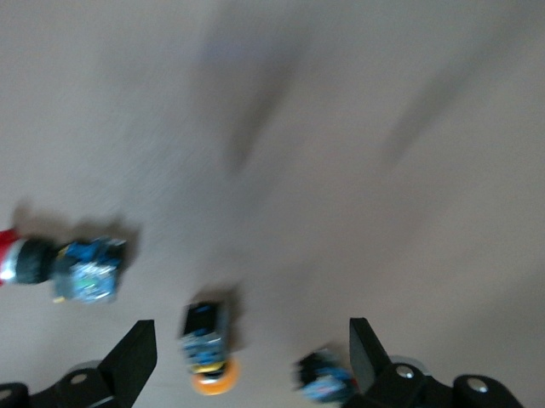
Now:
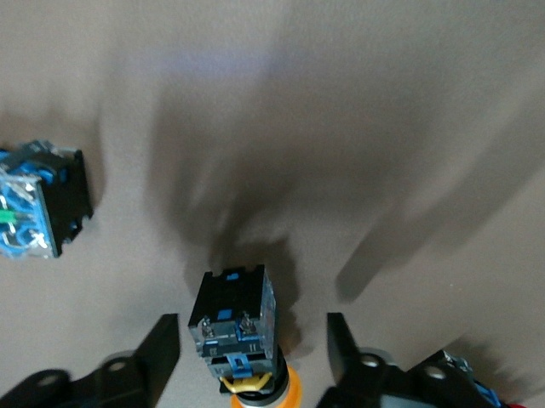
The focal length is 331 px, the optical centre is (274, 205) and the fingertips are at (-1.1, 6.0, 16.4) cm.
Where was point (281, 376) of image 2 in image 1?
[227, 362]
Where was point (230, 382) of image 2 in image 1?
[198, 366]
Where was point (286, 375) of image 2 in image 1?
[230, 361]
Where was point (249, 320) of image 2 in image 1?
[212, 334]
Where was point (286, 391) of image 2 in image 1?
[229, 370]
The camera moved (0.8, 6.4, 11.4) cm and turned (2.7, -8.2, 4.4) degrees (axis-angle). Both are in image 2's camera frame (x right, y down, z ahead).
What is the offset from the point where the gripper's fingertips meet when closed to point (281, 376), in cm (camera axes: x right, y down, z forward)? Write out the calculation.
Same point in image 1: (227, 362)
Lens distortion: small
With the camera's turn undone = (227, 362) rotated by (-2.7, 8.2, -4.4) degrees = (287, 382)
Disparity in x = 287 − 281 = 6 px, too small to triangulate
Depth by eye ≈ 16.2 cm
Right of the camera = (x − centre x) × depth / focal length = (281 − 274) × 16.2 / 331 = 0.3 cm
Down from the camera = (y − centre y) × depth / focal length = (376 − 205) × 16.2 / 331 = 8.4 cm
From the fingertips = (right, down, depth) − fingertips = (0.3, 8.4, 16.2) − (-1.1, 6.0, 16.4) = (1.4, 2.4, -0.2) cm
Between the fingers? no
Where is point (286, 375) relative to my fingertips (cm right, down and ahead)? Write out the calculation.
Same point in image 1: (230, 361)
Lens distortion: small
With the camera's turn undone = (230, 361) rotated by (-2.7, 8.2, -4.4) degrees = (290, 381)
Disparity in y = 381 − 375 = 6 px, too small to triangulate
Depth by eye ≈ 16.5 cm
Right of the camera = (x − centre x) × depth / focal length = (286 − 274) × 16.5 / 331 = 0.6 cm
Down from the camera = (y − centre y) × depth / focal length = (375 − 205) × 16.5 / 331 = 8.5 cm
From the fingertips = (right, down, depth) − fingertips = (0.6, 8.5, 16.5) − (-1.1, 6.0, 16.4) = (1.7, 2.5, 0.1) cm
Between the fingers? no
